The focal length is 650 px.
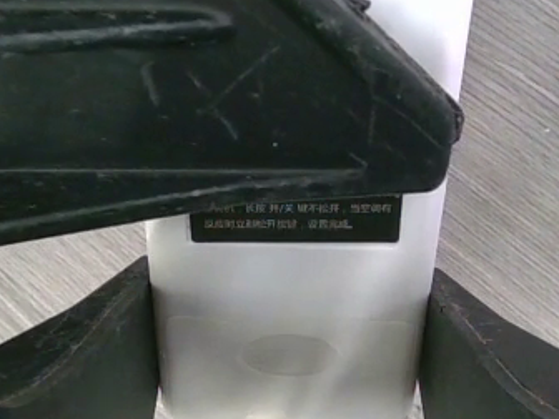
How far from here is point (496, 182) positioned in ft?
0.98

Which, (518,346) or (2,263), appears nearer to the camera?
(518,346)

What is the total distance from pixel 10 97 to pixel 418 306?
7.9 cm

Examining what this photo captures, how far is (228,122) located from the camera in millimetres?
84

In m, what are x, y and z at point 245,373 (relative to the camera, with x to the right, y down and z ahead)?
(-0.007, 0.032, 0.128)

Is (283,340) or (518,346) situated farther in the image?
(283,340)

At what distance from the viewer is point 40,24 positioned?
0.08 m

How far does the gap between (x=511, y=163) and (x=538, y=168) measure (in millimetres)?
12

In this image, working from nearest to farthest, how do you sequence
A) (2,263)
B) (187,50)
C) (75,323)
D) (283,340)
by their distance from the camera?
(187,50), (75,323), (283,340), (2,263)

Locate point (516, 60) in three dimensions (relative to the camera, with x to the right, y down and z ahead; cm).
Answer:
(11.0, -6.9, 29.7)

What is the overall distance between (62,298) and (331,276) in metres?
0.26

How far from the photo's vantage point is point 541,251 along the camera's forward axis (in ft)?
0.96

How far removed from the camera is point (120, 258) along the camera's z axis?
1.098ft

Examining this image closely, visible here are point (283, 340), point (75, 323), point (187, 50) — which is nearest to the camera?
point (187, 50)

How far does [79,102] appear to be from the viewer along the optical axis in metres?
0.08

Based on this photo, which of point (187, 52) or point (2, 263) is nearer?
point (187, 52)

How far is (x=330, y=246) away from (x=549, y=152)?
0.21 metres

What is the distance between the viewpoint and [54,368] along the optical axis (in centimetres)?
8.5

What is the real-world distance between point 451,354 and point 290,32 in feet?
0.20

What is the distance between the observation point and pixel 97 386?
96mm

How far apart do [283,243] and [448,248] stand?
0.20 metres

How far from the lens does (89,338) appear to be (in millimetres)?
97

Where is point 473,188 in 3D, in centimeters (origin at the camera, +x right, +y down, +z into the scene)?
(9.0, -1.0, 30.0)
